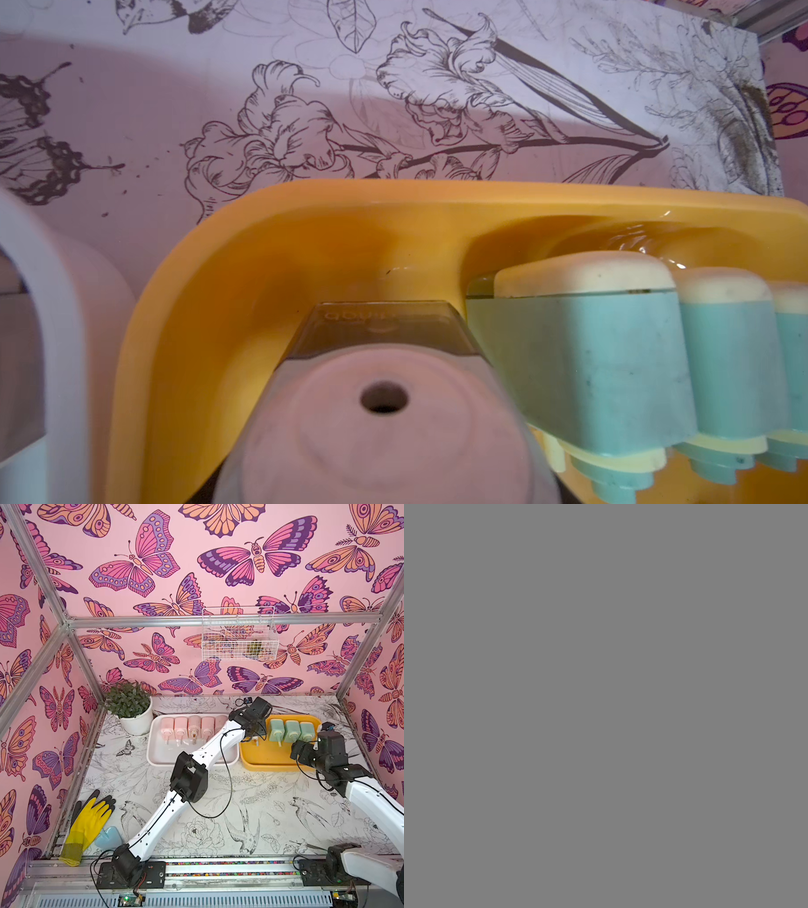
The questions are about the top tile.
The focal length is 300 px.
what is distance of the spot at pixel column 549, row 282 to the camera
0.111 m
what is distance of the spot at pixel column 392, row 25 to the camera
0.169 m
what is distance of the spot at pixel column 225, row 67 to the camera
0.136 m
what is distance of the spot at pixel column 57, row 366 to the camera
0.061 m
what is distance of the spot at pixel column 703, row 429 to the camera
0.115 m
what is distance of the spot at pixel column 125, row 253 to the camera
0.117 m
